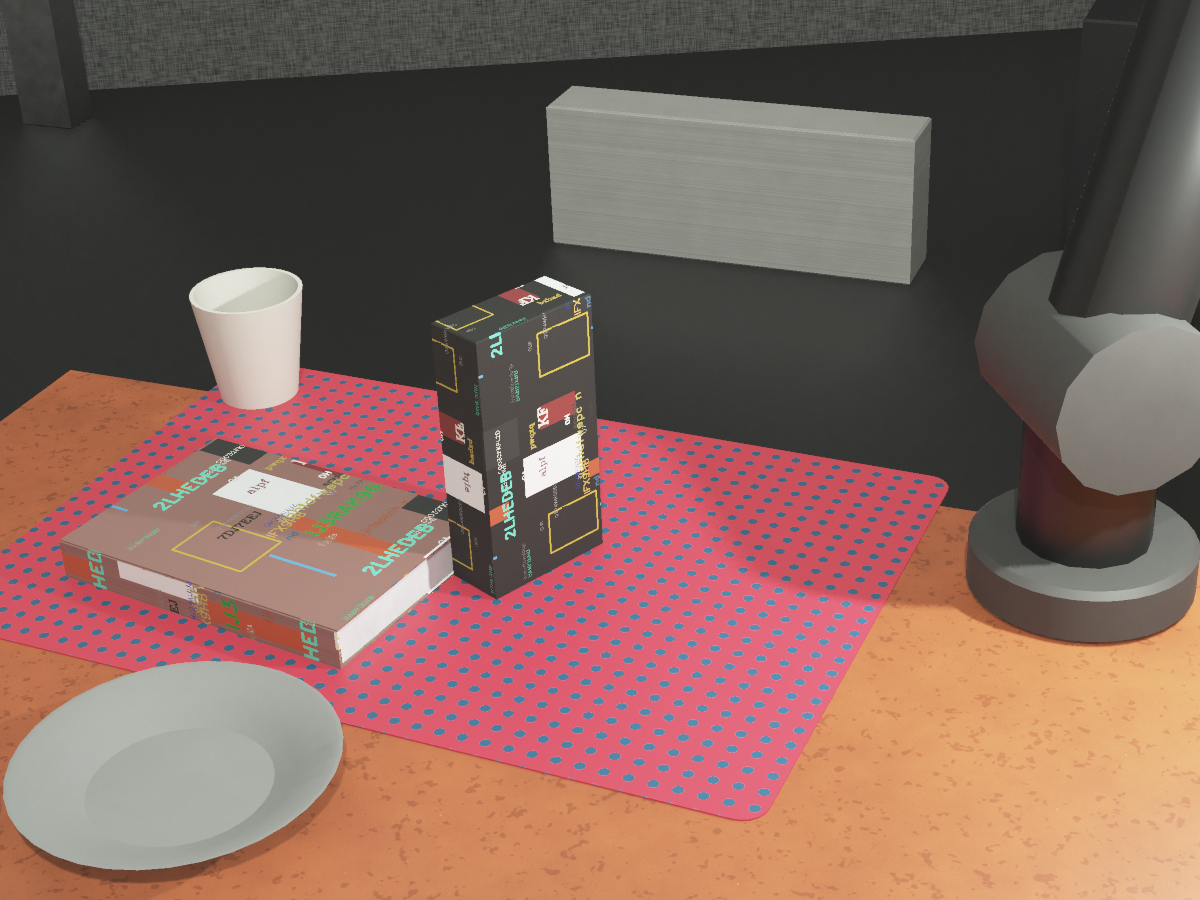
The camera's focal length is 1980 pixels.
Operator: Which is bigger, really: the box at (519, 434) or the cup at (251, 339)?
Robot: box
Operator: the cup at (251, 339) vs the box at (519, 434), which is further away
Robot: cup
Operator: So how far away from us is the book at (269, 550) in this picture (cm)? Leave out the unit.
Robot: 118.6
Operator: Is the width of the box at (519, 434) above 4.3 cm?
Robot: yes
Operator: Would a ruler show the cup at (251, 339) as wider than 10 cm?
Robot: no
Operator: How far do you reckon the box at (519, 434) is from the book at (269, 550) (cm)? Leave out the unit.
Robot: 17.2
